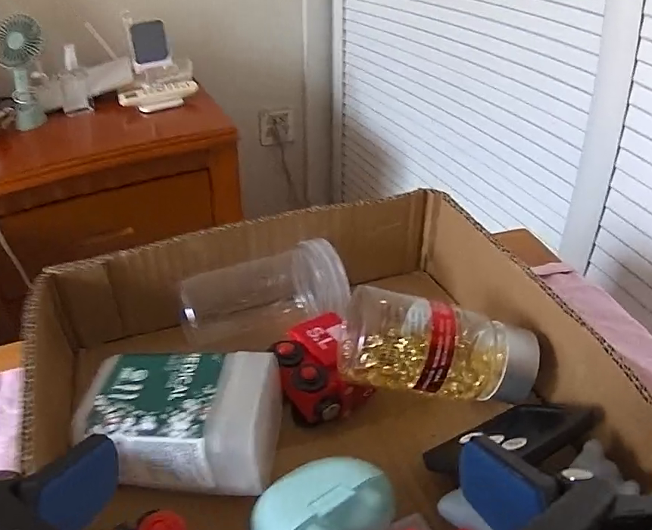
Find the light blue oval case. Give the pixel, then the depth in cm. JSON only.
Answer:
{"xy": [323, 519], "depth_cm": 19.9}

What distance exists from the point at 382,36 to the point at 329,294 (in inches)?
33.67

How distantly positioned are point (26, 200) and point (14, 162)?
7.4 centimetres

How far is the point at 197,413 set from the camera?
0.220 m

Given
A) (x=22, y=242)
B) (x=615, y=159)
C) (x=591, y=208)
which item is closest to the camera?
(x=615, y=159)

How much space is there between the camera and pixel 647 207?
0.532 meters

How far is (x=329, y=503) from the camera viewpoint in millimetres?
204

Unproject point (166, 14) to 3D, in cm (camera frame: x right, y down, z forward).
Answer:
(-32.0, -52.5, 106.0)

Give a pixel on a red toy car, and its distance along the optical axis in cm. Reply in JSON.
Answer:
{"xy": [319, 375], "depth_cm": 26.6}

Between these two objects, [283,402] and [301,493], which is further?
[283,402]

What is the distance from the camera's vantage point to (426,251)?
382 mm

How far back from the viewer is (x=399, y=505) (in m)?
0.233

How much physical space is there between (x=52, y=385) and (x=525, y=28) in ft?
2.272

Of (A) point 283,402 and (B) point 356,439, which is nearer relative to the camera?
(B) point 356,439

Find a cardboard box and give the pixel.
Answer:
[54,322]

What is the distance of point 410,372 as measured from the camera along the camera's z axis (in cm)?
24.7

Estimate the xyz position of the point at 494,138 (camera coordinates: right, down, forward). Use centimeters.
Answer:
(25.3, -19.0, 80.7)

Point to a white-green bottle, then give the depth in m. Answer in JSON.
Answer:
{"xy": [183, 421], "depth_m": 0.216}

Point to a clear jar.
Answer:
(259, 292)

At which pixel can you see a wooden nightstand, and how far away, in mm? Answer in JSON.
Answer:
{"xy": [92, 179], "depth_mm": 773}

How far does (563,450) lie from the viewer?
0.222 metres

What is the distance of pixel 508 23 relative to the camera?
0.701 metres

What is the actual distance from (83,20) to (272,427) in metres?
1.034
